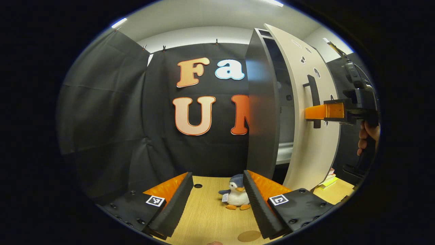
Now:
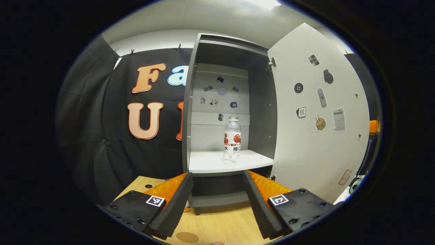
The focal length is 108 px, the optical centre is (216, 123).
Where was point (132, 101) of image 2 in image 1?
[178, 96]
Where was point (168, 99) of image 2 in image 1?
[219, 92]
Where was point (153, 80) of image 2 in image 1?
[199, 74]
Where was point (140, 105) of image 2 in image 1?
[189, 100]
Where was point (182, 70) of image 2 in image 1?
[228, 64]
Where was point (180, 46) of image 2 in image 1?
[217, 41]
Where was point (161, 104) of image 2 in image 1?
[213, 98]
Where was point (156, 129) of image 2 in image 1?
[209, 124]
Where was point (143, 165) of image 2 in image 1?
[190, 163]
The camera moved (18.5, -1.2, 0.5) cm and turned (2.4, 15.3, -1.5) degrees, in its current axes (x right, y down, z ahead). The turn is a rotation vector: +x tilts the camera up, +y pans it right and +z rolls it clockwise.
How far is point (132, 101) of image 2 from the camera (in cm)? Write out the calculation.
In image 1: (178, 96)
Lens distortion: too large to triangulate
Estimated depth ≈ 65.8 cm
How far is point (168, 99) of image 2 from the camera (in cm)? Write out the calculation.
In image 1: (219, 92)
Lens distortion: too large to triangulate
Estimated depth ≈ 72.2 cm
